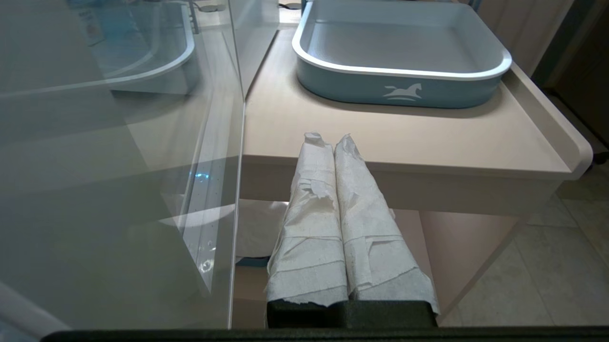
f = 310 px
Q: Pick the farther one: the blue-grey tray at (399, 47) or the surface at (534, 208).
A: the blue-grey tray at (399, 47)
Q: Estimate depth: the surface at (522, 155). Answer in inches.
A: 16.1 inches
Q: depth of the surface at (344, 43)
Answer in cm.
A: 63.9 centimetres
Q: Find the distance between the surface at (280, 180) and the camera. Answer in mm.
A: 430 millimetres
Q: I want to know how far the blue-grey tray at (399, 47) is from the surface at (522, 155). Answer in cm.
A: 33.3 centimetres
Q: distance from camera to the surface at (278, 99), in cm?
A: 49.5 centimetres
